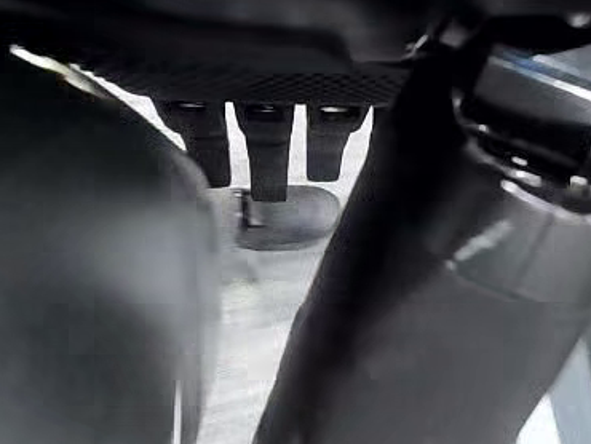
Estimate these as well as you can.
Looking at this photo, what's the depth of the surface at (79, 80)? Answer in mm.
109
please estimate depth for the surface at (141, 72)
Answer in mm.
78
From this vantage point, how far off is the surface at (3, 382)? Answer in mm.
85
Which is at a greater distance from the camera, the surface at (37, 203) or the surface at (539, 363)?
surface at (37, 203)
What's the distance to the surface at (393, 32) from the camera position? Answer in mm.
60
